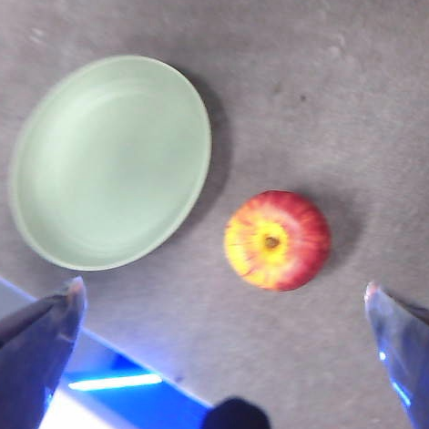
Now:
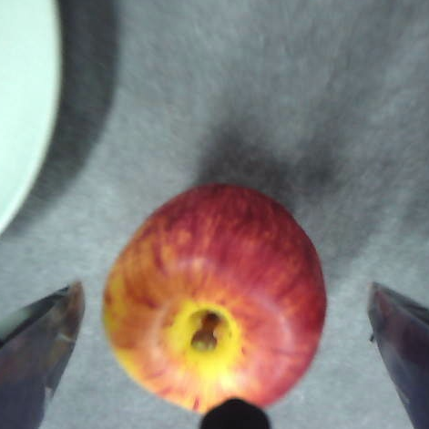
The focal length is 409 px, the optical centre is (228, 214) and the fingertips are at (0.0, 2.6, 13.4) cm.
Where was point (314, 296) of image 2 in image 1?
[318, 217]
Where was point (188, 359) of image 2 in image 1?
[262, 253]
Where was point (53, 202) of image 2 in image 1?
[195, 226]
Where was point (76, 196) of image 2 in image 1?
[207, 222]
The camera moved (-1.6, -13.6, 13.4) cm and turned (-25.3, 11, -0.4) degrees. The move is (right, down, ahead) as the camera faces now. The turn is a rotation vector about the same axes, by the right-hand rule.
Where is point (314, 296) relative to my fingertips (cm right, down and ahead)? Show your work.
Same point in image 1: (318, 217)
Lens distortion: small
Corrected for the turn = (318, 217) rotated by (25.3, -11, 0.4) degrees = (242, 27)
Parallax in y = 27 − 296 = -269 px
Pixels from centre = 27 − 214 = -187 px
Depth = (focal length × move down − pixels from centre × move ahead) / parallax = (409 × (-13.6) − (-187) × 13.4) / (-269) = (-5562.4 − (-2505.8)) / (-269) = -3056.6 / (-269) = 11.4 cm
Right of the camera = (x − centre x) × depth / focal length = (314 − 228) × 11.4 / 409 = 2.4 cm
Down from the camera = (y − centre y) × depth / focal length = (296 − 214) × 11.4 / 409 = 2.3 cm
Offset = (right, down, depth) − fingertips = (2.4, 2.3, 11.4) − (0.0, 2.6, 13.4) = (2.4, -0.3, -2.0) cm
Would the fingertips close on that exact spot? maybe
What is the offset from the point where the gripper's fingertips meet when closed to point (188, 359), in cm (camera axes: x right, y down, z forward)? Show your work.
Same point in image 1: (262, 253)
Lens distortion: small
Corrected for the turn = (262, 253) rotated by (25.3, -11, 0.4) degrees = (182, 66)
Parallax in y = 66 − 359 = -293 px
Pixels from centre = 66 − 214 = -148 px
Depth = (focal length × move down − pixels from centre × move ahead) / parallax = (409 × (-13.6) − (-148) × 13.4) / (-293) = (-5562.4 − (-1983.2)) / (-293) = -3579.2 / (-293) = 12.2 cm
Right of the camera = (x − centre x) × depth / focal length = (188 − 228) × 12.2 / 409 = -1.2 cm
Down from the camera = (y − centre y) × depth / focal length = (359 − 214) × 12.2 / 409 = 4.3 cm
Offset = (right, down, depth) − fingertips = (-1.2, 4.3, 12.2) − (0.0, 2.6, 13.4) = (-1.2, 1.7, -1.2) cm
Would the fingertips close on that exact spot? maybe
